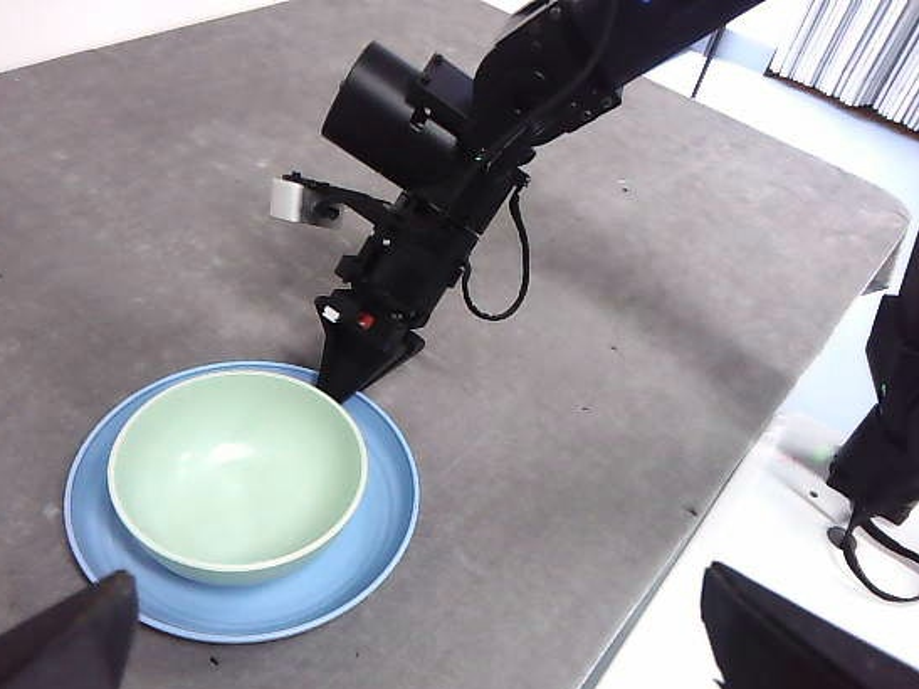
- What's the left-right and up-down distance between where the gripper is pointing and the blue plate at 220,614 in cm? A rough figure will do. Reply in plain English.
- Slide 11 cm left and 18 cm down.
